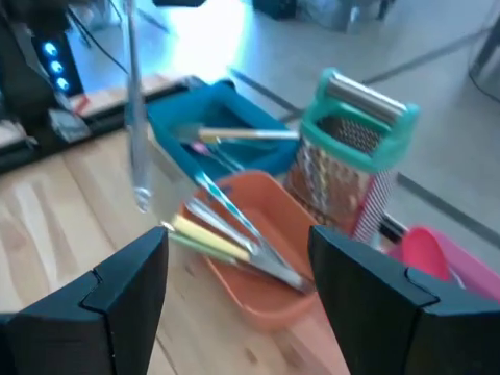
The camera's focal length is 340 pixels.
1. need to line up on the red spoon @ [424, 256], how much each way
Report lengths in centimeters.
right: 25.0; down: 17.3
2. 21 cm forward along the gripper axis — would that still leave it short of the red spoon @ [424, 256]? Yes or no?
yes
